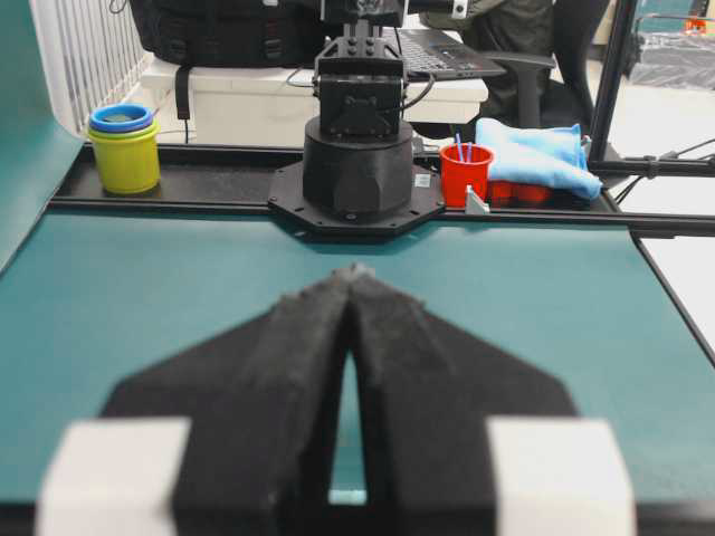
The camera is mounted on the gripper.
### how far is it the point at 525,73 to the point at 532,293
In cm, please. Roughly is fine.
122cm.

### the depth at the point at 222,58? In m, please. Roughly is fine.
1.15m.

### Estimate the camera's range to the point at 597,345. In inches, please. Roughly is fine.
21in.

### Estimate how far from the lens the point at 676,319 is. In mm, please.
560mm.

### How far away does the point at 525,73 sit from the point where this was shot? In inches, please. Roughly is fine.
66in.

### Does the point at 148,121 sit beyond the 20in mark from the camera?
Yes.

